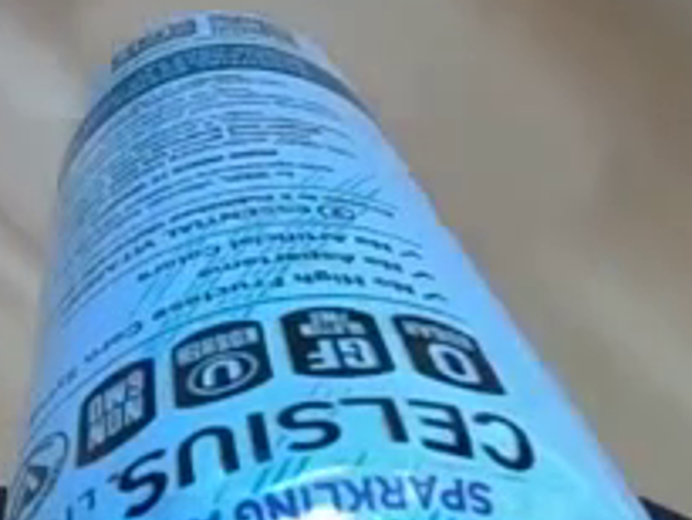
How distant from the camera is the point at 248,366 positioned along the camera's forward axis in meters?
0.08

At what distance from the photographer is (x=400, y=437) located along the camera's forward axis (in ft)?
0.24

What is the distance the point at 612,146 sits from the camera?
306mm

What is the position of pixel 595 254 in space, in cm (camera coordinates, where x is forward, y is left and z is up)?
(30.8, -6.7, 0.1)

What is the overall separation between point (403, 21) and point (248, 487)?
0.812 ft

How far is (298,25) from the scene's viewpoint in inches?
11.94

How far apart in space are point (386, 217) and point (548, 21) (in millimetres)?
209

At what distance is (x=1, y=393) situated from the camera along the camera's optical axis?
31.0cm

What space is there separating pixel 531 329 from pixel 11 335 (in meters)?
0.15

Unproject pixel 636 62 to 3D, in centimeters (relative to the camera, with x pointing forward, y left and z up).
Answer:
(30.5, -7.6, 5.2)

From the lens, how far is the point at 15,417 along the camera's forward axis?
1.017 ft

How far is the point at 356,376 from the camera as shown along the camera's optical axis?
0.08 metres

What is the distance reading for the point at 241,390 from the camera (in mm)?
78

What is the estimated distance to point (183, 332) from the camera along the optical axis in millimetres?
87

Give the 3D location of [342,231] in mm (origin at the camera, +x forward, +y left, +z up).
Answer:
(102, 1, 2)

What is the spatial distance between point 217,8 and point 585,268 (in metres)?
0.12
